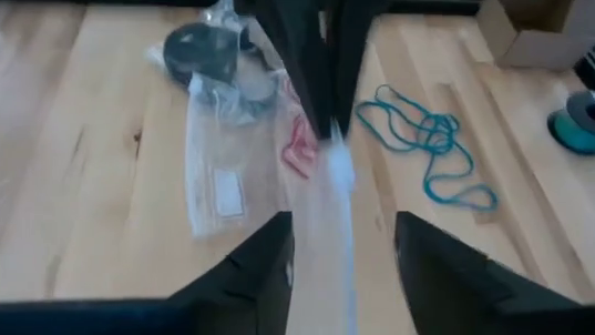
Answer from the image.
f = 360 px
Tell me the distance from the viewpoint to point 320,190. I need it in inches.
Maybe 13.1 in.
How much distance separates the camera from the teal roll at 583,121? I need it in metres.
0.365 m, roughly.
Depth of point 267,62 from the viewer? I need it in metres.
Roughly 0.389 m.
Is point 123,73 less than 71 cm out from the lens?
yes
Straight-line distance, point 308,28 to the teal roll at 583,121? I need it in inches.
Around 14.9 in.
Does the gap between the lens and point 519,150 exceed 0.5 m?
no
